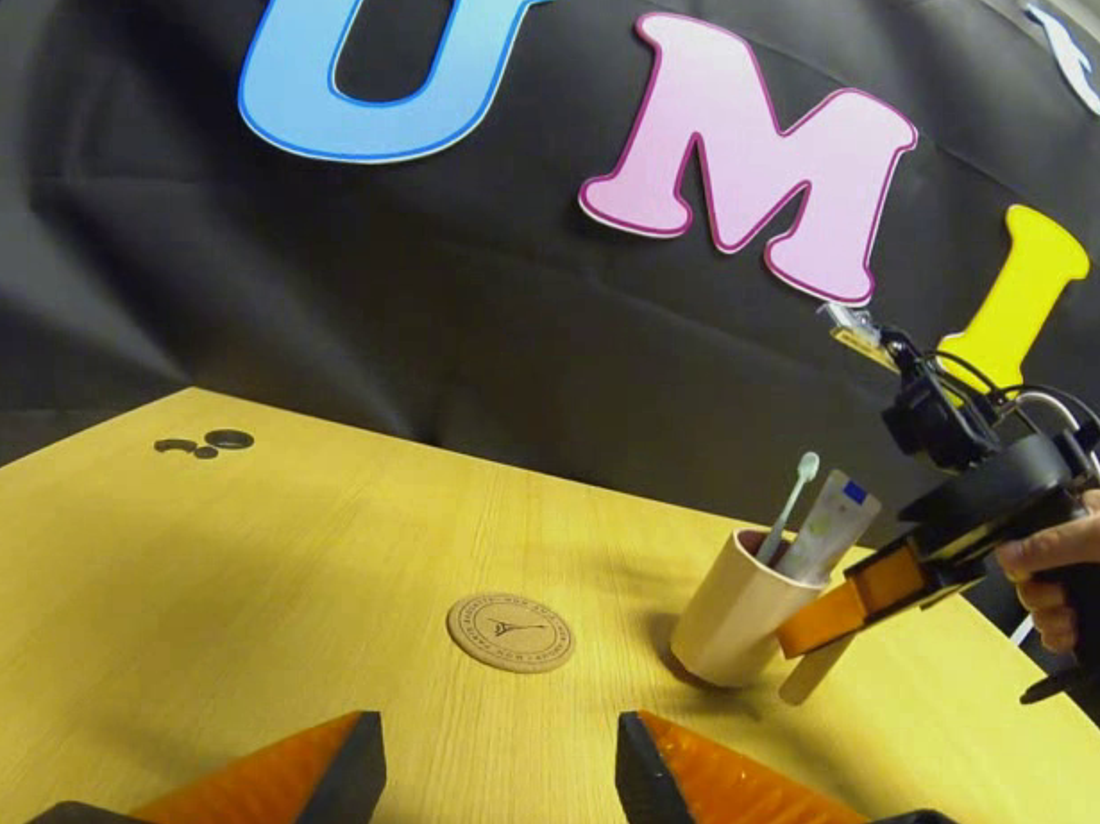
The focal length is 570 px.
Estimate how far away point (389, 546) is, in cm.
45.1
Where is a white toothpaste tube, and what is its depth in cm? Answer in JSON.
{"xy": [836, 519], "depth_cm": 31.6}
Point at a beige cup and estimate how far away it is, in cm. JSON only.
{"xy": [737, 630], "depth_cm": 33.8}
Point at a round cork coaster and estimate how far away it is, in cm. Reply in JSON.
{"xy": [510, 633], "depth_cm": 37.4}
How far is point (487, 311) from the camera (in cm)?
59.5
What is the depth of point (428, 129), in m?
0.47
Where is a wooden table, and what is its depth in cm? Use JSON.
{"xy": [84, 617], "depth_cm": 25.8}
